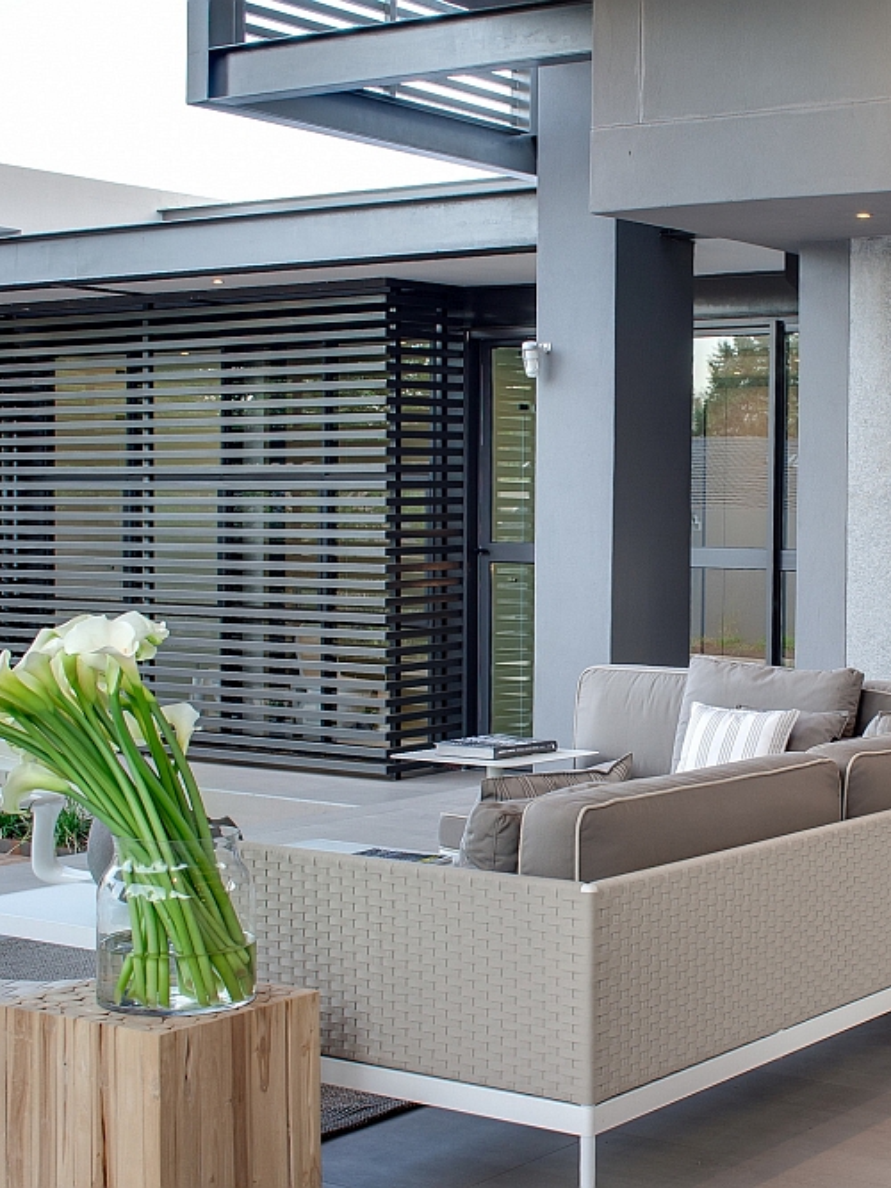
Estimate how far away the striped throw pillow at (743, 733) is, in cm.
575.8
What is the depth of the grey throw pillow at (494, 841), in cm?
361.5
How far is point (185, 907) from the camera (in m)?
3.13
